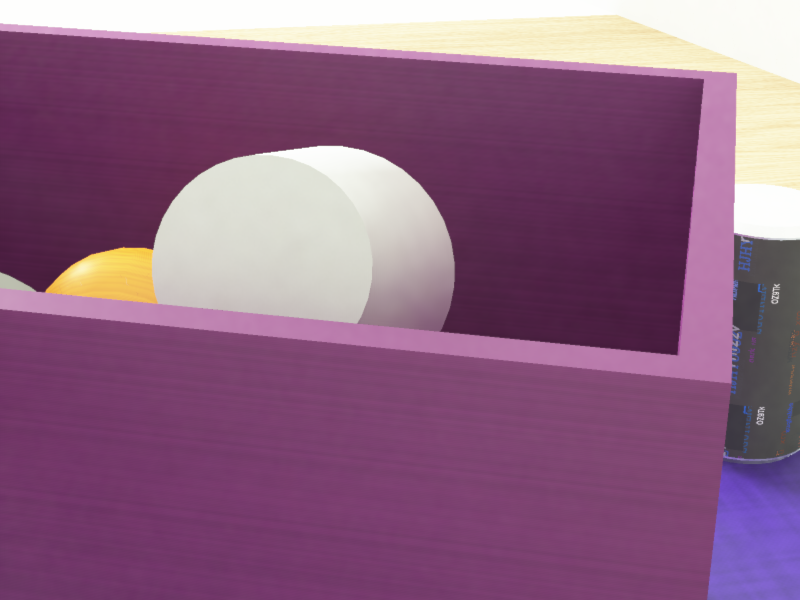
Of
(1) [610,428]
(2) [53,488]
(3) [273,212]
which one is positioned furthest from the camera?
(3) [273,212]

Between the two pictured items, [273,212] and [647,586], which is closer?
[647,586]

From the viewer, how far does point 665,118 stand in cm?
57.2

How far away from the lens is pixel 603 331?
61.0 cm

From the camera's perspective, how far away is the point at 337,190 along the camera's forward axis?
418 mm

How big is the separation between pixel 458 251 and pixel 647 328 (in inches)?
3.10

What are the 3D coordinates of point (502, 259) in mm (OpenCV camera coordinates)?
(40, -16, 607)

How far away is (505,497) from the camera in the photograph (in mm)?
360

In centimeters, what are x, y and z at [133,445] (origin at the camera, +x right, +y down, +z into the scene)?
(-6.4, 3.5, 37.5)

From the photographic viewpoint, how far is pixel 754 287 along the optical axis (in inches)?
28.12

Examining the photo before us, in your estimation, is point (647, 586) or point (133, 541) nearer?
point (647, 586)

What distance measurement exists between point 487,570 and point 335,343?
0.217 ft

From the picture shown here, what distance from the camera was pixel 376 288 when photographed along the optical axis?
16.67 inches

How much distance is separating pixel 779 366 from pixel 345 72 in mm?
268

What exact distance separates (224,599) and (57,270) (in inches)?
11.47

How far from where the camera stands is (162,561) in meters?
0.387

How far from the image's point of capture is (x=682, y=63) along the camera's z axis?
480.6 cm
